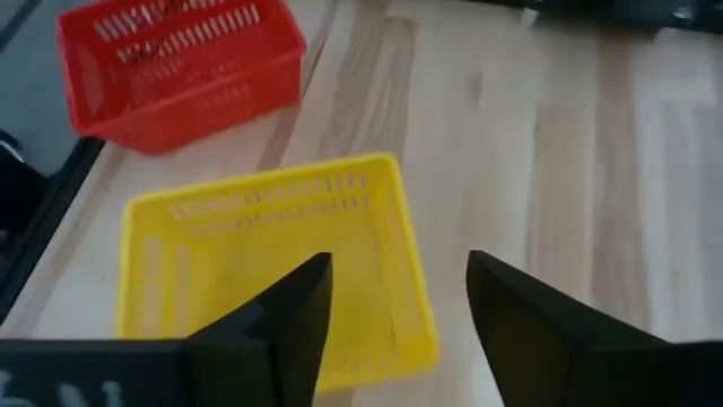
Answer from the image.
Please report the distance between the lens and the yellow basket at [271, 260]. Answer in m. 0.239 m.
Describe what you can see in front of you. Two rectangular plastic baskets with slotted sides, one yellow and one red, sit on a pale surface with a striped wood grain. The yellow one is nearer, partly behind the left jaw of a black gripper, and the red one is farther away at the upper left. Some dark objects are partly visible along the left and top edges.
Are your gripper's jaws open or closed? The jaws are open, with a clear gap between them.
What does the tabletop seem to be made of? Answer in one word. Wood
